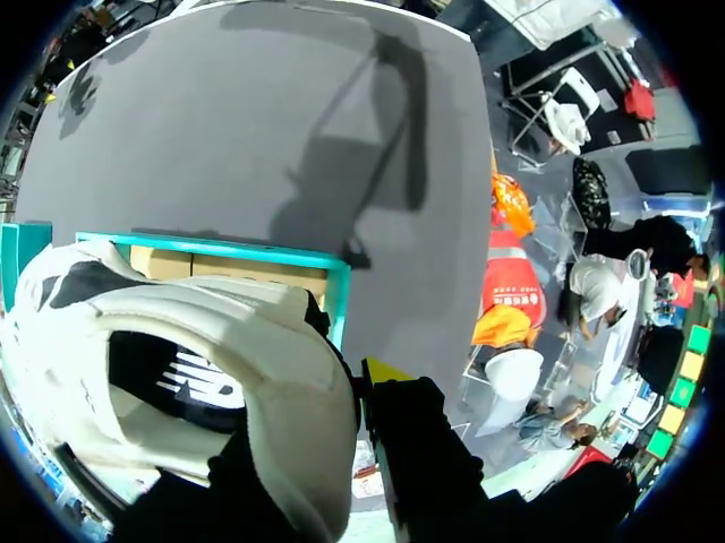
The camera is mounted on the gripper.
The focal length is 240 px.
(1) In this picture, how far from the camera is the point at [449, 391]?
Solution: 41.5 cm.
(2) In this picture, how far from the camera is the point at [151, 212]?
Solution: 29.1 cm.
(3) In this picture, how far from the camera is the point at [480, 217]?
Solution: 38.7 cm.
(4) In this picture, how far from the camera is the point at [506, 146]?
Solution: 121.4 cm.
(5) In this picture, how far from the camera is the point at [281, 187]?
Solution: 32.8 cm.
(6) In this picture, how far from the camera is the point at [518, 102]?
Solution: 115.5 cm.
